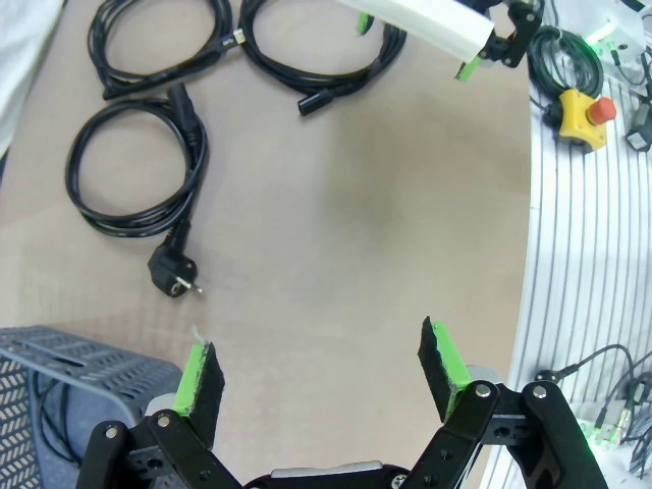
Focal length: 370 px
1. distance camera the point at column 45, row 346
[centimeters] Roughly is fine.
Roughly 24 centimeters.
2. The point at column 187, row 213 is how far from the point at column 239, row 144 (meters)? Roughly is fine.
Roughly 0.08 meters.
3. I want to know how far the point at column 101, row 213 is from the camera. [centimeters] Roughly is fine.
Roughly 32 centimeters.
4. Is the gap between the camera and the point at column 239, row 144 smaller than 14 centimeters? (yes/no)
No.
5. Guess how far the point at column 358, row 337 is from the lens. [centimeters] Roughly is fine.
Roughly 32 centimeters.
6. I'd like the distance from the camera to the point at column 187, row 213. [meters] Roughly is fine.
Roughly 0.32 meters.
